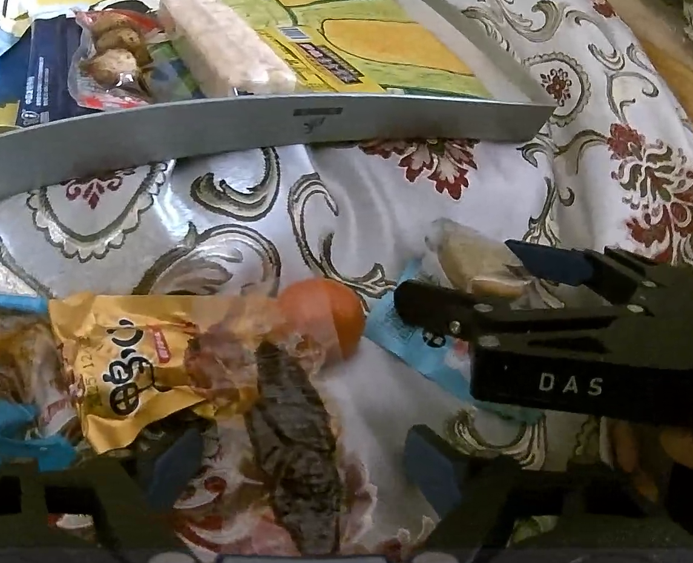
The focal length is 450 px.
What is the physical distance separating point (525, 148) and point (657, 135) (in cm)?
11.8

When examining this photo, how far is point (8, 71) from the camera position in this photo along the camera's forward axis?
6.75 inches

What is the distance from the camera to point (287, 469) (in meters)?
0.129

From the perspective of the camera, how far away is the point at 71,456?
12.0cm

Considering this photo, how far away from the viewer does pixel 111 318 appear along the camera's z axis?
0.479ft

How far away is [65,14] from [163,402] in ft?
0.809

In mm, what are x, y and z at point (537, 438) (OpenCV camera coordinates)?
(86, 67, 177)

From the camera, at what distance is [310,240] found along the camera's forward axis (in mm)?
202

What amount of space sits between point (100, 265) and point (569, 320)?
0.171 metres

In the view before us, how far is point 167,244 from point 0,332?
0.237 ft

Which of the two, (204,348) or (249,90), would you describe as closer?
(204,348)

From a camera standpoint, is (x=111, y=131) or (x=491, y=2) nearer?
(x=111, y=131)

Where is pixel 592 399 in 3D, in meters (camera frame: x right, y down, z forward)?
(0.076, 0.034, 0.118)

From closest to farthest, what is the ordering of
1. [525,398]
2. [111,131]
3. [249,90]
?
[525,398] < [111,131] < [249,90]

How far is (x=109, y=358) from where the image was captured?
0.137 m

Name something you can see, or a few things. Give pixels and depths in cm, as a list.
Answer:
- floral cloth (209, 219): 17.3 cm
- gold packet (131, 364): 14.0 cm
- orange ball (324, 310): 17.0 cm
- dark blue packet (49, 74): 16.8 cm
- pale crumbly bar (227, 46): 19.2 cm

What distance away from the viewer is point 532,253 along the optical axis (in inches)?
8.65

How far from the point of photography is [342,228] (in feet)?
0.700
